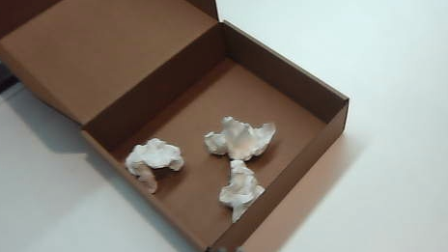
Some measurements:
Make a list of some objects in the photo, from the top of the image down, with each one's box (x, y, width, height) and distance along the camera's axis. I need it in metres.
crumpled white paper: [204, 117, 72, 44], 0.456 m
crumpled white paper: [126, 138, 58, 56], 0.460 m
crumpled white paper: [219, 160, 46, 62], 0.427 m

